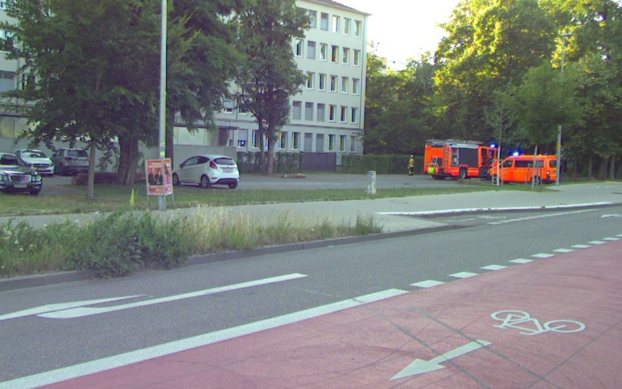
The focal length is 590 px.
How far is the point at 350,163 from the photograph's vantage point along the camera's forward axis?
181 feet

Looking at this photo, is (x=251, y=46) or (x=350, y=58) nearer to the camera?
(x=251, y=46)

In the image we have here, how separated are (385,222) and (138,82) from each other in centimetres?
797

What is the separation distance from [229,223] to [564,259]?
213 inches

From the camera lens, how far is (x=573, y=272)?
9246 mm

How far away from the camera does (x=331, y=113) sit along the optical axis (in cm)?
6668

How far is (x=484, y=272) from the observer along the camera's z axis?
8.93 meters

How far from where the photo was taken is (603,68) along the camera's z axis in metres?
49.5

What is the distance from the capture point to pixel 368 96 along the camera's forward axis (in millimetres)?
78210

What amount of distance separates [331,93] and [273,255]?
57629mm

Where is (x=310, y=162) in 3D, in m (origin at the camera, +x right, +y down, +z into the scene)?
(-0.19, -2.72, 52.22)

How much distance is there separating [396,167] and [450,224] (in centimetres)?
4484

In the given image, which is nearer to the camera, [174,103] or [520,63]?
[174,103]

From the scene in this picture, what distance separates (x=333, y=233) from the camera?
11974mm

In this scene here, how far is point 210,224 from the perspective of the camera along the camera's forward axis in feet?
32.2

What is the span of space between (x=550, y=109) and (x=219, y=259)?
27.7 metres

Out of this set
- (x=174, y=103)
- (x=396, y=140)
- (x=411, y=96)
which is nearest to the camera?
(x=174, y=103)

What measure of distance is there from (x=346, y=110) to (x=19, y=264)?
62825 millimetres

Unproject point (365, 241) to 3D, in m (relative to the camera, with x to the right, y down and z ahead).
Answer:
(1.02, 0.88, 11.86)

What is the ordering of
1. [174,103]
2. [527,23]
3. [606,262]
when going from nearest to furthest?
[606,262] < [174,103] < [527,23]

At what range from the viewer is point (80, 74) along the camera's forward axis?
17.9 meters

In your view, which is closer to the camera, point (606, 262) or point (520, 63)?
point (606, 262)

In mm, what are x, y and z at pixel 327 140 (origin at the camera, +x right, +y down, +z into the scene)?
(1627, -5753, 66222)
